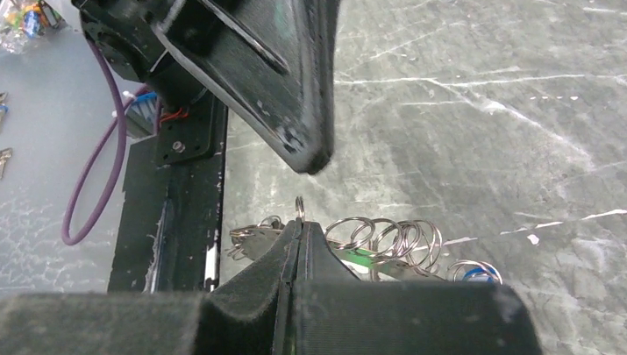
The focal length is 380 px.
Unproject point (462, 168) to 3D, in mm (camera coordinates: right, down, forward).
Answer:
(122, -7, 308)

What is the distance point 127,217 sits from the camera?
402 millimetres

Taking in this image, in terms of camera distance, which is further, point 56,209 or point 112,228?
point 56,209

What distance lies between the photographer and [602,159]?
27.5cm

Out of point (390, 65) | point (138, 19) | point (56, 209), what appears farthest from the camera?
point (56, 209)

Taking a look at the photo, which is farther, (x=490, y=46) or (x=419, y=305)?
(x=490, y=46)

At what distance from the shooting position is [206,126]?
420mm

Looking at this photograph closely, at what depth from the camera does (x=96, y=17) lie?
0.325 metres

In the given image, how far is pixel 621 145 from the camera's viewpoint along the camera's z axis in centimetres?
27.5

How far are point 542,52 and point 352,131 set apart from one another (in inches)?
7.19

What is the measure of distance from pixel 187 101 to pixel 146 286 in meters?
0.206

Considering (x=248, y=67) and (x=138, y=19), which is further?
(x=138, y=19)

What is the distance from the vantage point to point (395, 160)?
333 millimetres

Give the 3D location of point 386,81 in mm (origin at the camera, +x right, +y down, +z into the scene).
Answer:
(72, -95, 378)

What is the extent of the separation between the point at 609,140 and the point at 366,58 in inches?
9.04

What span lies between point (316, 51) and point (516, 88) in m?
0.261

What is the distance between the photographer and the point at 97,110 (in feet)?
1.699

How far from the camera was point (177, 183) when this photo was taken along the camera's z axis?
0.403 meters

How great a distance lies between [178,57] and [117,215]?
313mm

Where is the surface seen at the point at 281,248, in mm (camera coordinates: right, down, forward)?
(-9, 21, 112)

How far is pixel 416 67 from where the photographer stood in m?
0.375

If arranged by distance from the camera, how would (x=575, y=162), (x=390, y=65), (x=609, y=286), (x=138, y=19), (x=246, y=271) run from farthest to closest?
(x=390, y=65) > (x=138, y=19) > (x=575, y=162) > (x=609, y=286) > (x=246, y=271)

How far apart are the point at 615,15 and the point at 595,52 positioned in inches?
1.75
